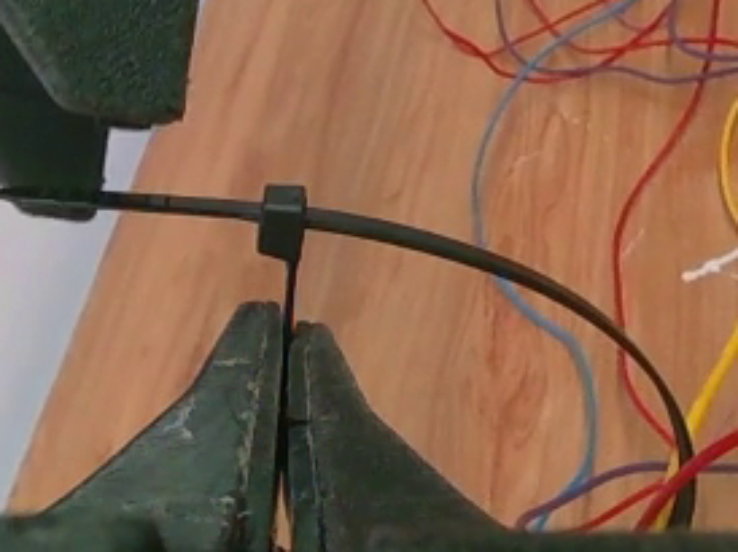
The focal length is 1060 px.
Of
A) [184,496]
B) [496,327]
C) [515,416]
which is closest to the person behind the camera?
[184,496]

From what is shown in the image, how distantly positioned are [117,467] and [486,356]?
0.269 meters

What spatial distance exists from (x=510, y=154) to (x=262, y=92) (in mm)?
231

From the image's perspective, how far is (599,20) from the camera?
40.0 cm

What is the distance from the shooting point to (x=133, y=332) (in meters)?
0.553

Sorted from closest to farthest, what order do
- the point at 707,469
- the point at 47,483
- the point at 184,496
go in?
1. the point at 184,496
2. the point at 707,469
3. the point at 47,483

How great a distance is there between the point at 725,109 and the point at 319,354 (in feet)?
0.798

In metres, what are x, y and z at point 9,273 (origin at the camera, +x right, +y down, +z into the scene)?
(-0.217, -0.001, 0.620)

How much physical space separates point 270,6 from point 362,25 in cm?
12.5

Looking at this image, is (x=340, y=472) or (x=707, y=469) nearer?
(x=340, y=472)

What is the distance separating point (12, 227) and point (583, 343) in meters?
0.417

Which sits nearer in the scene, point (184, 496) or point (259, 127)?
point (184, 496)

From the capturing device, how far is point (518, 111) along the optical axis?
0.407m

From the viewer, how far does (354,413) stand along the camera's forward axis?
10.5cm

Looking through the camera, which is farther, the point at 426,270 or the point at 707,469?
the point at 426,270

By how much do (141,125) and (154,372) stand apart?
1.394 ft

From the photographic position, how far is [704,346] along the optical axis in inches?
11.54

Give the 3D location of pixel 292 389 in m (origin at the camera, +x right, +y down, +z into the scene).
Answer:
(-0.008, 0.012, 0.114)

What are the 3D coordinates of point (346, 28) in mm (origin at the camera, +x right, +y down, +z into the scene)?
(-13, -132, 555)

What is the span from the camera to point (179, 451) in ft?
0.306

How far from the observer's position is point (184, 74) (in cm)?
10.2

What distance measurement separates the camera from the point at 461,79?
0.447 m

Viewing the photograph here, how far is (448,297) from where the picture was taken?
38.1cm
